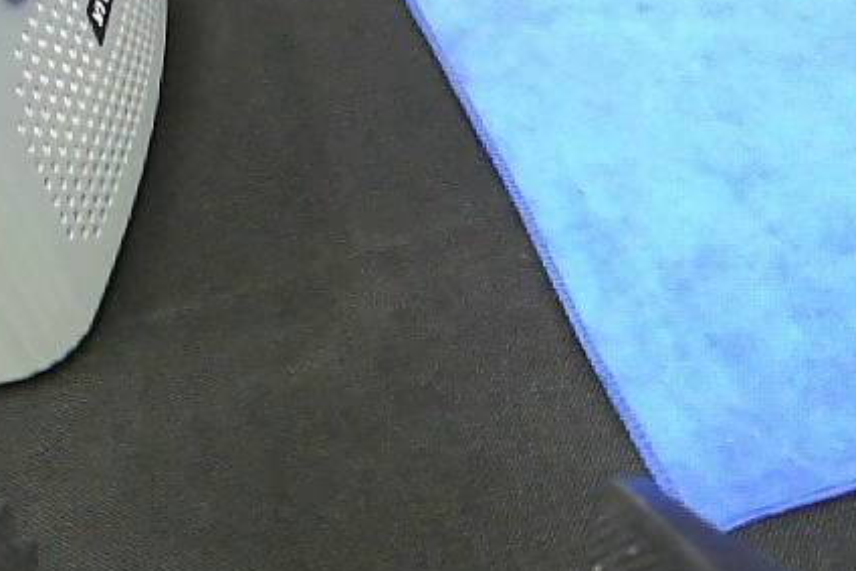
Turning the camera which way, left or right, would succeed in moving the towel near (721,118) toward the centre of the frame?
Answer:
Right.
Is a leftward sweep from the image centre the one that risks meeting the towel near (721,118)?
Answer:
No.
